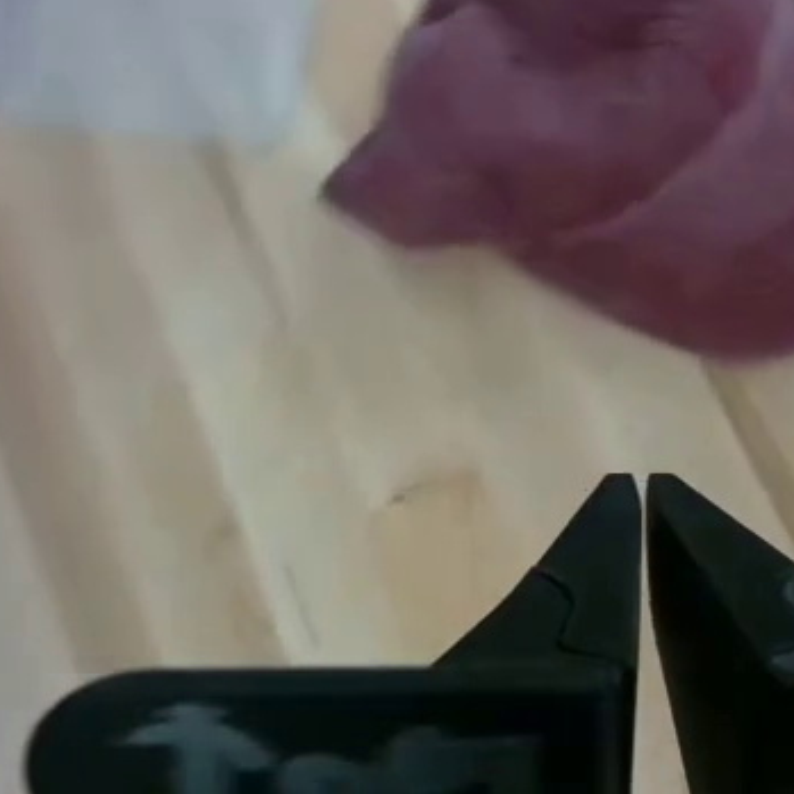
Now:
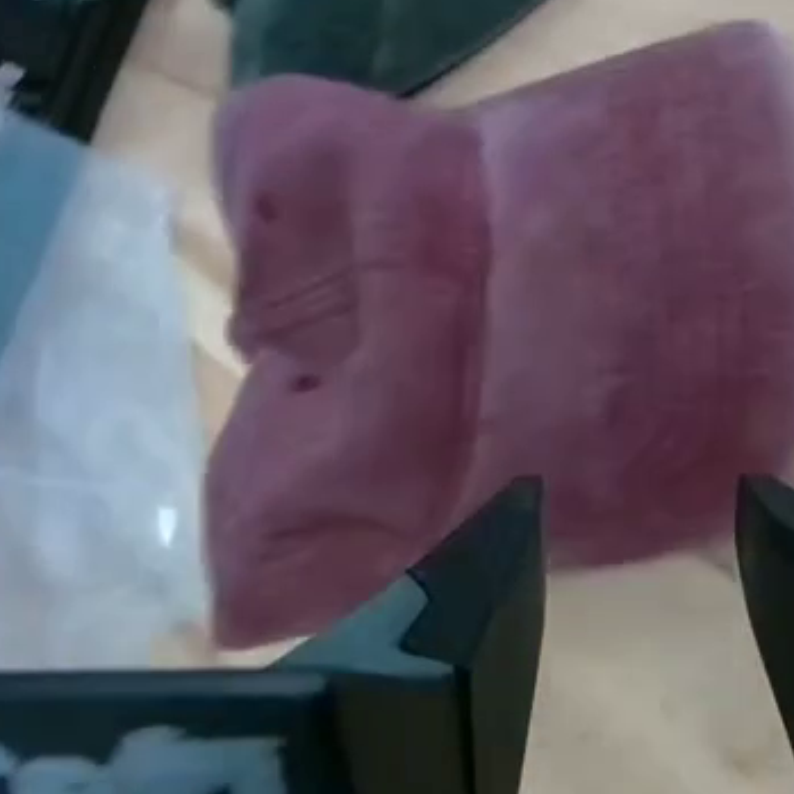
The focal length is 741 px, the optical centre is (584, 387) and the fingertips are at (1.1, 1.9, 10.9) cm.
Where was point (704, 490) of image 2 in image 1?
[747, 330]
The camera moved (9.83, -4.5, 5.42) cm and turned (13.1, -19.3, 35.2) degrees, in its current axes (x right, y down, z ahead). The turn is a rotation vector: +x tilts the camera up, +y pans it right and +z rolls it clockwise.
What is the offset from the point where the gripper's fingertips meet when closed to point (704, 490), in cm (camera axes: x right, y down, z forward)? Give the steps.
Same point in image 1: (747, 330)
Lens distortion: small
Without the rotation = (747, 330) rotated by (-13.1, 19.3, -35.2) degrees = (1002, 318)
Disparity in x = 1002 - 704 = 298 px
Pixels from centre = 1002 - 584 = 418 px
Depth = (focal length × move right - pixels from centre × move ahead) / disparity = (741 × 9.83 - 418 × 5.42) / 298 = (7284.03 - 2265.56) / 298 = 5018.47 / 298 = 16.8 cm
Right of the camera = (x - centre x) × depth / focal length = (704 - 584) × 16.8 / 741 = 2.7 cm
Down from the camera = (y - centre y) × depth / focal length = (490 - 387) × 16.8 / 741 = 2.3 cm
From the fingertips = (right, down, depth) - fingertips = (2.7, 2.3, 16.8) - (1.1, 1.9, 10.9) = (1.6, 0.4, 5.9) cm
Between the fingers? no
